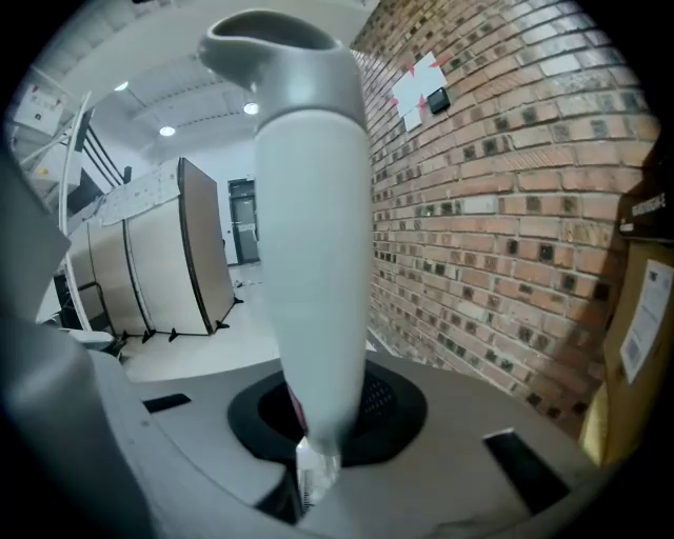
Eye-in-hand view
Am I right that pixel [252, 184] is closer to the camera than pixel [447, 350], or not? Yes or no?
No

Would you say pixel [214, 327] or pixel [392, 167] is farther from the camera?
Pixel [214, 327]

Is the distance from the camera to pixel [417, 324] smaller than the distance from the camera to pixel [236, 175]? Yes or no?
Yes

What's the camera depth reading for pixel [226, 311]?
1.84 m

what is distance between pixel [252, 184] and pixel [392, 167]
6.20 m

